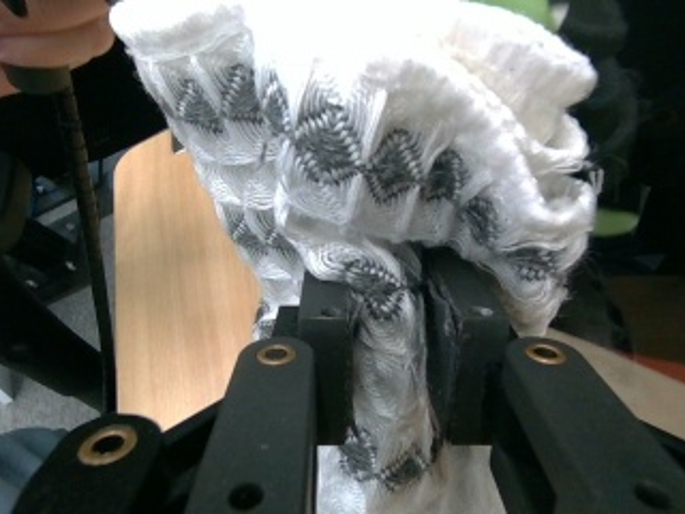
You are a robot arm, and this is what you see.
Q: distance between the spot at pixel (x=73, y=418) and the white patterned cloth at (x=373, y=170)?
1234 mm
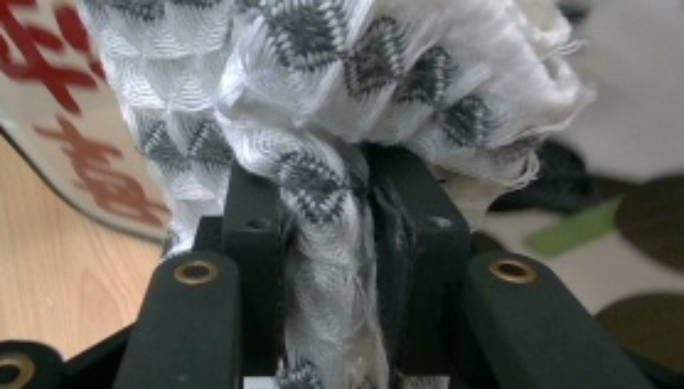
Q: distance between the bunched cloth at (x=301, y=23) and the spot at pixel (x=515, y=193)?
49 mm
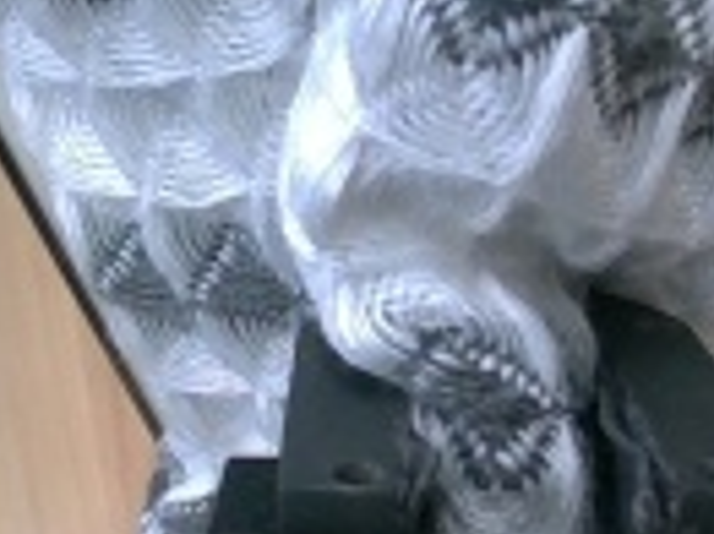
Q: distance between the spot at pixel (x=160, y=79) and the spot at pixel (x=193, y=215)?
11 mm
